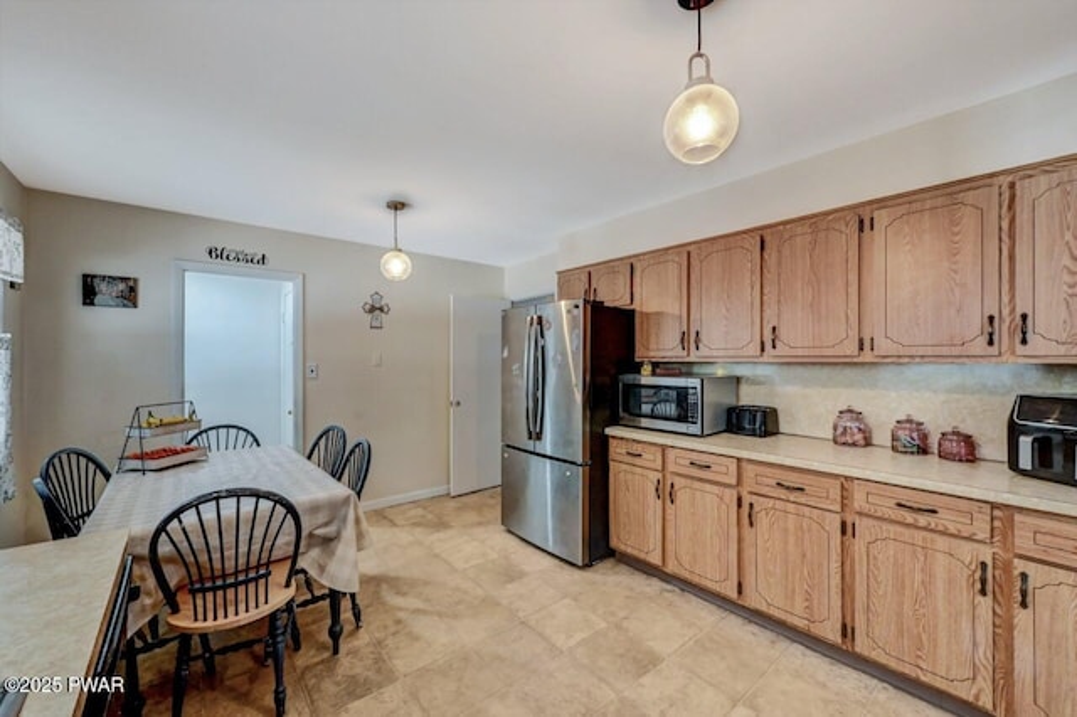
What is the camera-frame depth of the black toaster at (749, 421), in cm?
271.5
